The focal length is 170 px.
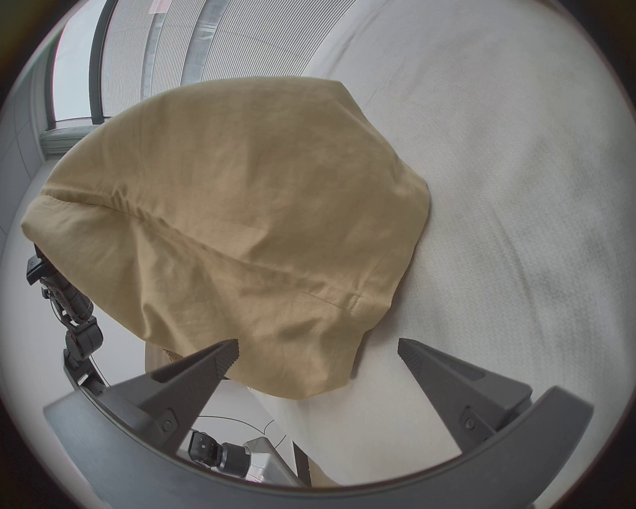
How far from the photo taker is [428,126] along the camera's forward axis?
3.89 inches

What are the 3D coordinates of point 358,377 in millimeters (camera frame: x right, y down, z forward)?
(37, 107, 131)

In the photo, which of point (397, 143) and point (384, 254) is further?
point (397, 143)

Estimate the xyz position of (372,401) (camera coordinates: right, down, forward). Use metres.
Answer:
(0.046, 0.122, 0.114)

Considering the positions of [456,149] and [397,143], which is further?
[397,143]

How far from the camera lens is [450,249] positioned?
0.286 feet

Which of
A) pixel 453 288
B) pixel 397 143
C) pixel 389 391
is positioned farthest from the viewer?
pixel 397 143

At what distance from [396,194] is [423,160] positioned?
2.05 inches

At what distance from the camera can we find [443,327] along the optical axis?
0.08 m

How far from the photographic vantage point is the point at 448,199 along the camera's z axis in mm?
90

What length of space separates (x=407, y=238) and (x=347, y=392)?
0.15 meters

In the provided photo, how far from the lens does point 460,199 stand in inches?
3.24

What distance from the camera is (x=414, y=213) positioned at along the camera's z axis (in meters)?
0.10

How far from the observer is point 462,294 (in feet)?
0.26

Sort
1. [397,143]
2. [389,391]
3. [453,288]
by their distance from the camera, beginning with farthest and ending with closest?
[397,143] > [389,391] > [453,288]

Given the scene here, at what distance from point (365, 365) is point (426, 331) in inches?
2.50

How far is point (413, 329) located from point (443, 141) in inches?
5.20

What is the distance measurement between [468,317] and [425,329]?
0.093 feet

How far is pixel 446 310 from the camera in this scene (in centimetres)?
8.4

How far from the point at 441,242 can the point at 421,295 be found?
0.04 metres

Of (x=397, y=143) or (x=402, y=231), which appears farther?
(x=397, y=143)

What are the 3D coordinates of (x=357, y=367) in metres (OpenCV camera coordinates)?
(0.036, 0.098, 0.133)

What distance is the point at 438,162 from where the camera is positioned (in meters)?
0.09
